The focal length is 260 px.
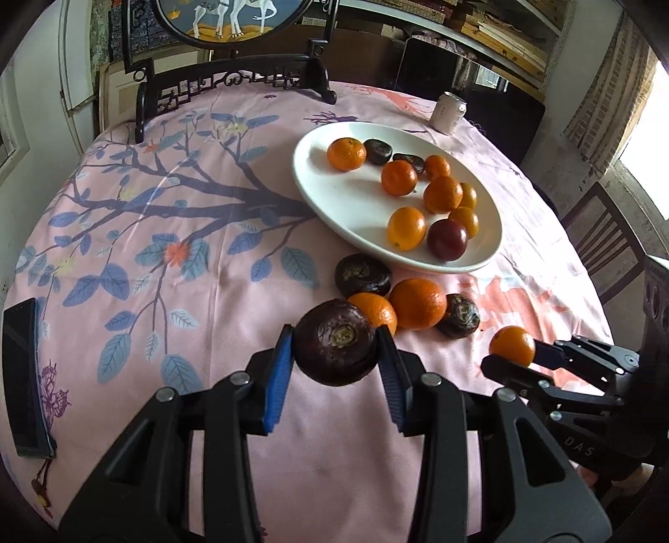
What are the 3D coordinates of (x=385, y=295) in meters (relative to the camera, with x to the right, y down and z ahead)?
(0.041, 0.025, 0.204)

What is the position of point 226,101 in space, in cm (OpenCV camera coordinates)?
(-20.6, -31.0, 38.4)

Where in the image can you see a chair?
[606,247]

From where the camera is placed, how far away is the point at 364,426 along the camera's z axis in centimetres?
14.7

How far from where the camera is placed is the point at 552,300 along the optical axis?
0.801 feet

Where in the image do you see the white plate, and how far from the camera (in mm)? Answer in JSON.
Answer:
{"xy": [330, 196], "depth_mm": 256}

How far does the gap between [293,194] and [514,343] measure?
0.239 meters

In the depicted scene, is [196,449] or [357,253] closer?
[196,449]

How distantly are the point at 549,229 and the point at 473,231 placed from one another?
25.8cm

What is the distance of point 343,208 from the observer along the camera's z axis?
9.86 inches

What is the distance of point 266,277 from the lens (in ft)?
0.648

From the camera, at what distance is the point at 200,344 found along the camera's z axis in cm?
15.6

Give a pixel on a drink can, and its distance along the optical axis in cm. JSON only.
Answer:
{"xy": [448, 113], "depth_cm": 43.3}

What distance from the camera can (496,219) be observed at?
0.265 metres

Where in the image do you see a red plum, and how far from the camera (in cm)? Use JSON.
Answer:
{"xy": [448, 239], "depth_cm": 21.4}

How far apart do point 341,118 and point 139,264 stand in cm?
38.3

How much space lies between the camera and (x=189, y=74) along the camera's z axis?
30.4cm

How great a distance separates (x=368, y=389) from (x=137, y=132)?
466 millimetres

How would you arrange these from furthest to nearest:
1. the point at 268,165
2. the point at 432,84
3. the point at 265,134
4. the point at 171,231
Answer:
the point at 432,84
the point at 265,134
the point at 268,165
the point at 171,231

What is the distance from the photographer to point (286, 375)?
0.100 metres

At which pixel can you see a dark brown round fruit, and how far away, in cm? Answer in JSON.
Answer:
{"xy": [337, 343], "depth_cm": 10.9}

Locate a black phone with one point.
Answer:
(23, 376)
